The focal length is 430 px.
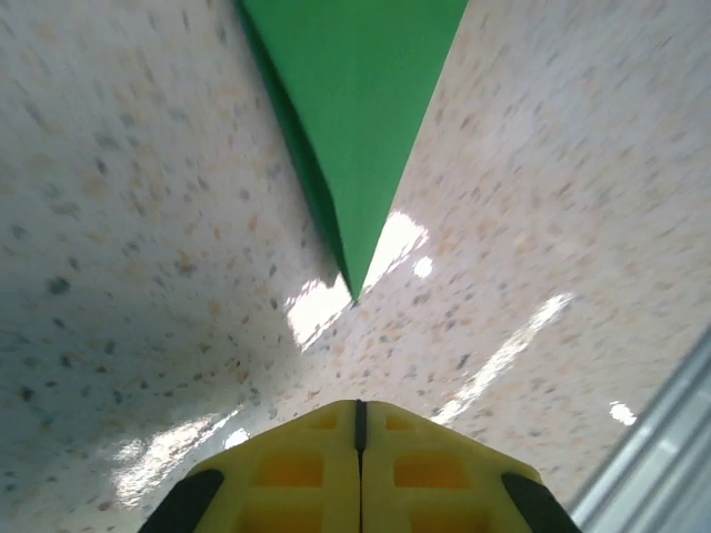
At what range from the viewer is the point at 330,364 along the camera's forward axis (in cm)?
11.7

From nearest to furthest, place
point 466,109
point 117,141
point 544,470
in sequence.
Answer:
point 117,141 < point 466,109 < point 544,470

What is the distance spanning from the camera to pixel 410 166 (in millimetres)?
117

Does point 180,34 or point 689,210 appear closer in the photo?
point 180,34

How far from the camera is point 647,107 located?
0.157 meters

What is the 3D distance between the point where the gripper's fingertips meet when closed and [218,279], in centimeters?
4.6

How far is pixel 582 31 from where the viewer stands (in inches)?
5.36

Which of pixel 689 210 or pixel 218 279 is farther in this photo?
pixel 689 210

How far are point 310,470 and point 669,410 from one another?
212 mm

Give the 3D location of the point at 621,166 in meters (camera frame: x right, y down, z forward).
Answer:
(0.097, -0.037, 0.157)

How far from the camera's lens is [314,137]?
10.2 centimetres

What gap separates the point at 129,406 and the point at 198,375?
0.016 m

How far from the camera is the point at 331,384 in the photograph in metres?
0.118

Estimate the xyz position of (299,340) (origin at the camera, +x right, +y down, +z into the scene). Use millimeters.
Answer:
(-14, 19, 111)

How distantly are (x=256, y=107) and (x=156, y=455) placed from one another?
84mm

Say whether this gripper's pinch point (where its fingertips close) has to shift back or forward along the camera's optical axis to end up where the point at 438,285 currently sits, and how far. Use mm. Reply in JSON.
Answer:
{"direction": "forward", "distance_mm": 36}

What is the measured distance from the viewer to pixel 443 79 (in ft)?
0.382

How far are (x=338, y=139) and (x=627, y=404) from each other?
175 millimetres

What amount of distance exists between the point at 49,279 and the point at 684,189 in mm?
221

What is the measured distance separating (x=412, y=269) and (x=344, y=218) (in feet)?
0.091

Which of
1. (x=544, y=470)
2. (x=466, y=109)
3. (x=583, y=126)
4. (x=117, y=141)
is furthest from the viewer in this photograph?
(x=544, y=470)

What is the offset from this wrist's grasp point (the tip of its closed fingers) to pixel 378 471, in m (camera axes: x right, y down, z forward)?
(0.002, -0.004, -0.030)

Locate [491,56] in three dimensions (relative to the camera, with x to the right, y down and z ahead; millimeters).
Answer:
(39, -60, 122)

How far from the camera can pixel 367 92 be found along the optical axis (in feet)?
0.350

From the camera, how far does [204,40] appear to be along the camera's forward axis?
0.089m

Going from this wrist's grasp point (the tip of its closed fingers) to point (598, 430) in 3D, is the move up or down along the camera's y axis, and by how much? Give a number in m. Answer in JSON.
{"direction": "down", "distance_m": 0.036}

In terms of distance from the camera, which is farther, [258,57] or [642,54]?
[642,54]
